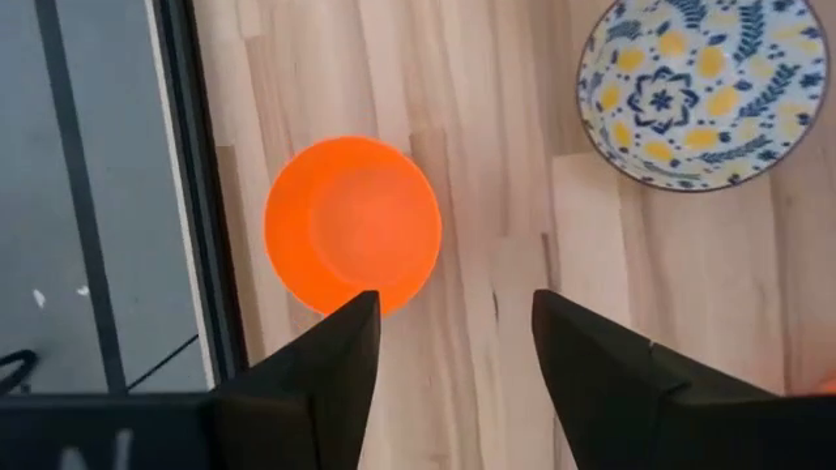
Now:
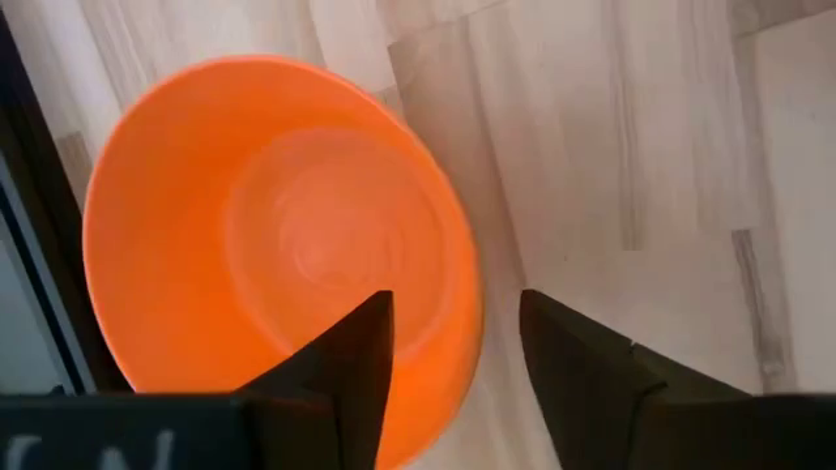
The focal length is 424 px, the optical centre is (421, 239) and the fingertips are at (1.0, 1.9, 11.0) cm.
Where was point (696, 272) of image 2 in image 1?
[527, 249]
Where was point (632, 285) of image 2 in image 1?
[503, 253]
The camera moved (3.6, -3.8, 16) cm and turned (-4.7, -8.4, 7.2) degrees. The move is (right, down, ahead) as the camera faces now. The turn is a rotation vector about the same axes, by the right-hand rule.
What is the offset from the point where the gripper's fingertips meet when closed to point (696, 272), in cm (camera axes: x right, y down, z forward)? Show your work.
Match in image 1: (527, 249)
Lens distortion: small
With the camera's turn undone = (527, 249) rotated by (4.7, 8.4, -7.2) degrees = (595, 196)
Parallax in x = 595 − 696 = -101 px
Pixels from centre = 595 − 421 = 174 px
Depth = (focal length × move right − pixels from centre × move ahead) / parallax = (424 × 3.6 − 174 × 16) / (-101) = (1526.4 − 2784) / (-101) = -1257.6 / (-101) = 12.5 cm
Right of the camera = (x − centre x) × depth / focal length = (696 − 421) × 12.5 / 424 = 8.1 cm
Down from the camera = (y − centre y) × depth / focal length = (272 − 239) × 12.5 / 424 = 1.0 cm
Offset = (right, down, depth) − fingertips = (8.1, 1.0, 12.5) − (1.0, 1.9, 11.0) = (7.1, -0.9, 1.5) cm
If I closed now, would that point be between the fingertips? no
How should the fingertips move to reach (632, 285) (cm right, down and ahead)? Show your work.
Match in image 1: (503, 253)
Lens distortion: small
With the camera's turn undone = (503, 253) rotated by (4.7, 8.4, -7.2) degrees = (569, 203)
Parallax in y = 203 − 285 = -82 px
Pixels from centre = 203 − 239 = -36 px
Depth = (focal length × move down − pixels from centre × move ahead) / parallax = (424 × (-3.8) − (-36) × 16) / (-82) = (-1611.2 − (-576)) / (-82) = -1035.2 / (-82) = 12.6 cm
Right of the camera = (x − centre x) × depth / focal length = (632 − 421) × 12.6 / 424 = 6.3 cm
Down from the camera = (y − centre y) × depth / focal length = (285 − 239) × 12.6 / 424 = 1.4 cm
Offset = (right, down, depth) − fingertips = (6.3, 1.4, 12.6) − (1.0, 1.9, 11.0) = (5.3, -0.5, 1.6) cm
If I closed now, would that point be between the fingertips? no
